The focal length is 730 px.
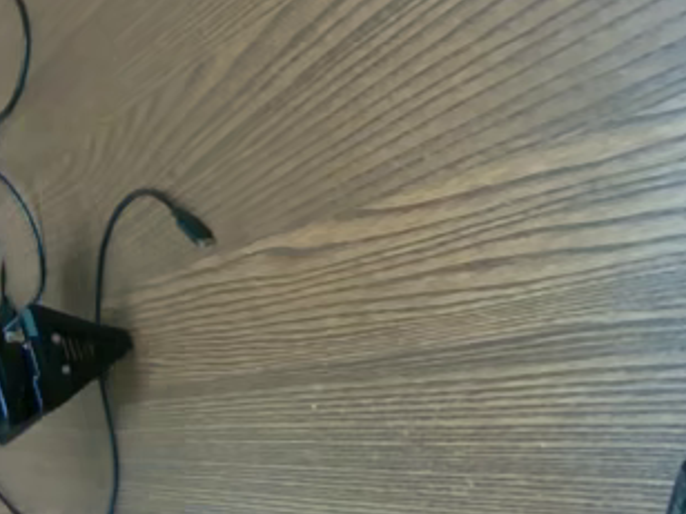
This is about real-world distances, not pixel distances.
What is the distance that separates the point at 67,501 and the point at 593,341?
486 millimetres

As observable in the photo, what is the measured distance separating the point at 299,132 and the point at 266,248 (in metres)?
0.07

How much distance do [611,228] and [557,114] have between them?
50 millimetres

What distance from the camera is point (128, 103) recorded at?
50.4 centimetres

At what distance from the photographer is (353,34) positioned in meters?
0.36

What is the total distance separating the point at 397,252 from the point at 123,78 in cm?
27.4

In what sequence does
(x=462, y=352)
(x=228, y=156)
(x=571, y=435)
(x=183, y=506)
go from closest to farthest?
(x=571, y=435), (x=462, y=352), (x=228, y=156), (x=183, y=506)

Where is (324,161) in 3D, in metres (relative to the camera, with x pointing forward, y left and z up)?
(0.375, 0.010, 0.050)

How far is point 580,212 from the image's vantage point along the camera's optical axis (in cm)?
28.3

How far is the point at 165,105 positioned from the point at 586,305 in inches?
12.06

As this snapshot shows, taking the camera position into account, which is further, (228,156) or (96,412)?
(96,412)

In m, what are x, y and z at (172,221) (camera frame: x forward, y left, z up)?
(0.474, 0.113, 0.024)

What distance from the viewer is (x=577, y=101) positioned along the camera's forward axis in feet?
0.92

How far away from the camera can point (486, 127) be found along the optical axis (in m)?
0.31

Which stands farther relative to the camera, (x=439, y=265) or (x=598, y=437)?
(x=439, y=265)

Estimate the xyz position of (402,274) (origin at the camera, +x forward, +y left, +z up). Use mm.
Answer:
(344, -28, -8)

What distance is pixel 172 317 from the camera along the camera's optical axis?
0.48m

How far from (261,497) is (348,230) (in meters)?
0.17

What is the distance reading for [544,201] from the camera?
11.52 inches

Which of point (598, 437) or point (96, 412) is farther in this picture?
point (96, 412)

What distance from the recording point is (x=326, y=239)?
1.236 ft

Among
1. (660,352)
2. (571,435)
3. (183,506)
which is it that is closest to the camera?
(660,352)

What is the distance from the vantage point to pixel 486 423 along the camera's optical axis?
1.041 ft
